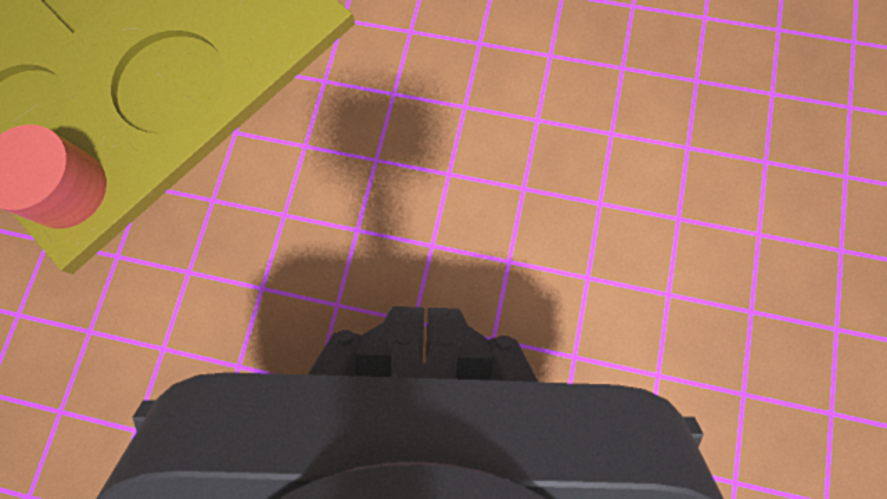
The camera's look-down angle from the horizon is 76 degrees.
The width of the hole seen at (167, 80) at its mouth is 5 centimeters.
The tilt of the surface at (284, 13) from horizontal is 0 degrees.
